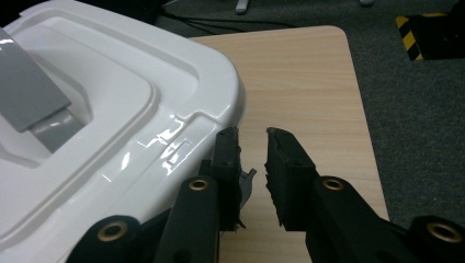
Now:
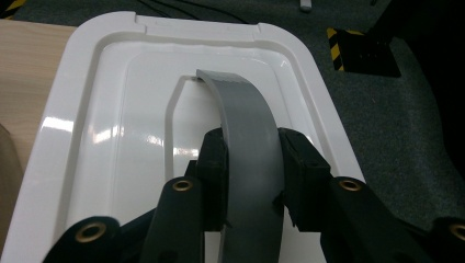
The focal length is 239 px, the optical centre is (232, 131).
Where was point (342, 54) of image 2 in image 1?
[419, 41]
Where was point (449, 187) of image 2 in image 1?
out of view
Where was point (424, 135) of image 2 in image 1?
out of view
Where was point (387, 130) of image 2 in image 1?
out of view
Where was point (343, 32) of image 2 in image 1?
[418, 17]
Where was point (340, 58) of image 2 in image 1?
[417, 46]
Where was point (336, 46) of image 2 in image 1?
[409, 34]
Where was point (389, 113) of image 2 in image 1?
out of view
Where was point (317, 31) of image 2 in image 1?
[383, 22]
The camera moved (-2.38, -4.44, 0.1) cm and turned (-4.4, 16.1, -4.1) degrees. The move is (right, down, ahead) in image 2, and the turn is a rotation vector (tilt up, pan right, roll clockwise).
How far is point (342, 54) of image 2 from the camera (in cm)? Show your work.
Match in image 1: (419, 41)
Lens distortion: small
Without the rotation = (419, 41) rotated by (4.4, -16.1, 4.1) degrees = (337, 45)
Disparity in y = 45 - 54 = -9 px, too small to triangulate
Depth by eye: about 124.0 cm
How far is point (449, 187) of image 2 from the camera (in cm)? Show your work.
Match in image 1: out of view, so can't triangulate
Depth by eye: about 93.0 cm
